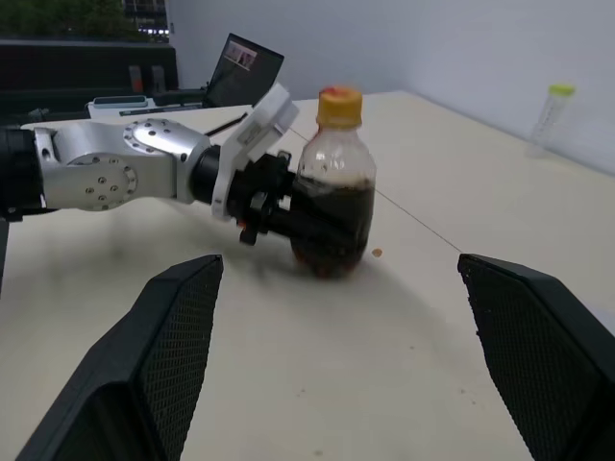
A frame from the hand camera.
the yellow cap at (340,103) real width: 3 centimeters
lens-to-yellow cap at (340,103) distance: 28 centimeters
direct distance the bottle at (333,187)–the dark drink at (347,206): 2 centimeters
viewer distance to the bottle at (333,187): 29 centimeters
